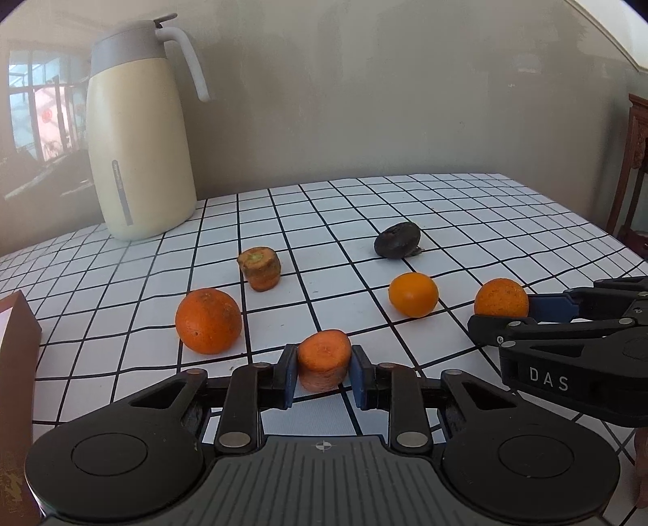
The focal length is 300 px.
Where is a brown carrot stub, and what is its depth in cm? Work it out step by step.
Position in the image: (259, 268)
Edge pixels: (252, 247), (271, 289)
Apparent size = √((271 − 252)² + (289 − 247)²) = 46 px
Physical size ≈ 3.7 cm
Depth = focal length × physical size ÷ apparent size = 300 × 3.7 ÷ 46 = 24.1 cm
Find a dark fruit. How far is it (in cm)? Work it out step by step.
Position in the image: (397, 240)
Edge pixels: (374, 250), (421, 234)
Apparent size = √((421 − 374)² + (250 − 234)²) = 50 px
Physical size ≈ 4.4 cm
Depth = focal length × physical size ÷ apparent size = 300 × 4.4 ÷ 50 = 26.4 cm
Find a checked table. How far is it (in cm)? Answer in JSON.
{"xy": [466, 211], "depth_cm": 35.7}
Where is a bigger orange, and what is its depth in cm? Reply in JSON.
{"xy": [209, 321], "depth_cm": 16.1}
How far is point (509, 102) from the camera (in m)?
0.466
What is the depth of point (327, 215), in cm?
34.6
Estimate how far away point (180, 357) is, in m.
0.175
